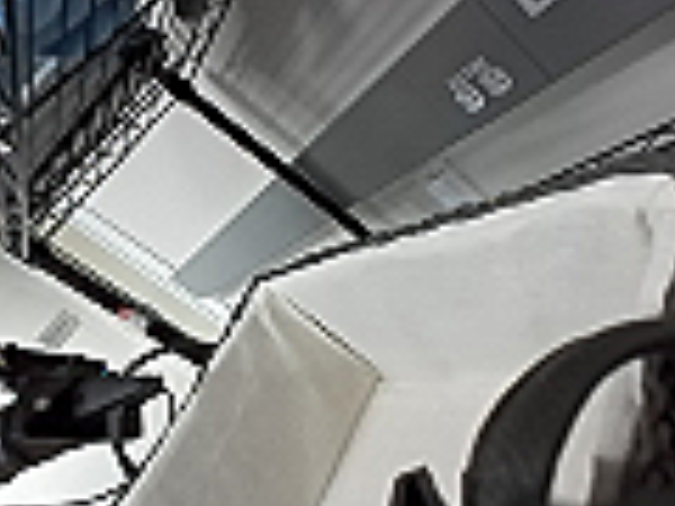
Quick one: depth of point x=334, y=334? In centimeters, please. 45.4
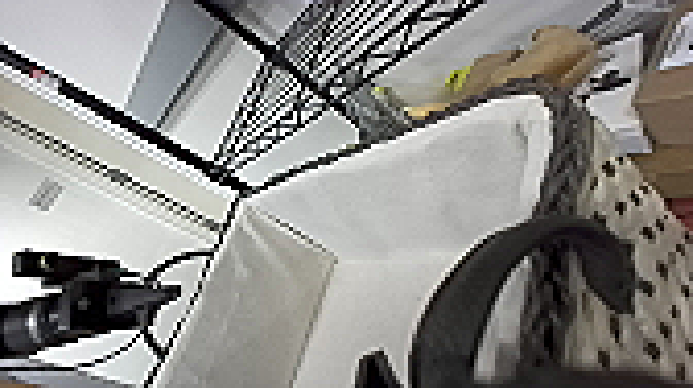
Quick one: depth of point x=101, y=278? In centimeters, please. 36.2
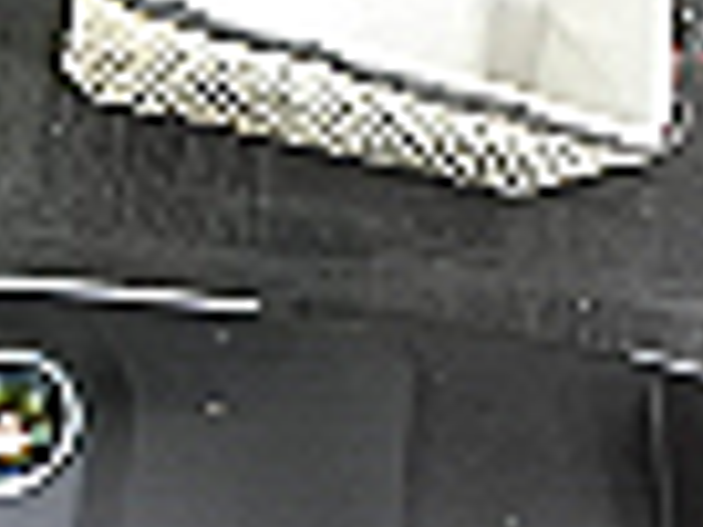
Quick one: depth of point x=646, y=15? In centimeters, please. 64.0
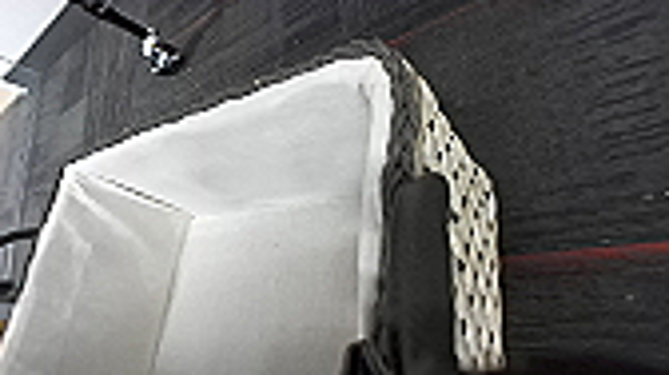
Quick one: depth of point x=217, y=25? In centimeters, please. 78.8
